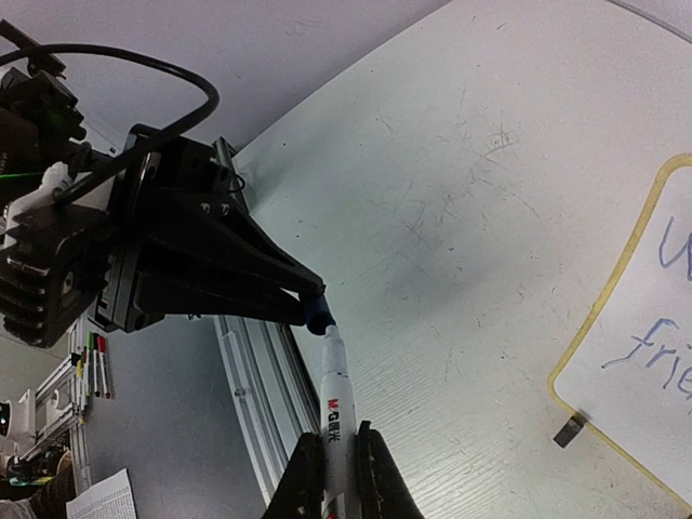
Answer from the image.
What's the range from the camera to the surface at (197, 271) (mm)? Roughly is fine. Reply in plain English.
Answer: The camera sees the surface at (197, 271) at a depth of 158 millimeters.
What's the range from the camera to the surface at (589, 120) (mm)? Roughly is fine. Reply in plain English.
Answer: The camera sees the surface at (589, 120) at a depth of 351 millimeters.
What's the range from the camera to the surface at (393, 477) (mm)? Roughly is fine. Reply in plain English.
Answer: The camera sees the surface at (393, 477) at a depth of 68 millimeters.
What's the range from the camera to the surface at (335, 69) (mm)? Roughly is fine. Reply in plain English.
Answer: The camera sees the surface at (335, 69) at a depth of 633 millimeters.
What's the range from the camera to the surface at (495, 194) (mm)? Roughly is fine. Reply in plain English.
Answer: The camera sees the surface at (495, 194) at a depth of 381 millimeters.
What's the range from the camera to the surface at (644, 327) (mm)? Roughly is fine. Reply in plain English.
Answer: The camera sees the surface at (644, 327) at a depth of 167 millimeters.
